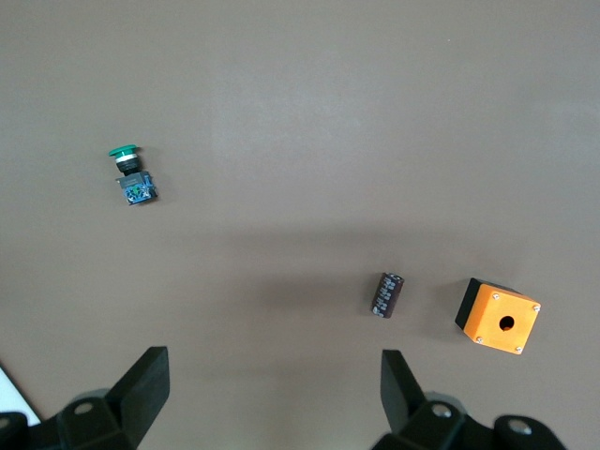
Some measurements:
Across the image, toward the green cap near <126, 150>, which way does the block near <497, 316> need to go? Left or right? Left
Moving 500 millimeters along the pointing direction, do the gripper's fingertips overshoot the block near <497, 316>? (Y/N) Y
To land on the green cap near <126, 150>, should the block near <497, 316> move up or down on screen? Up
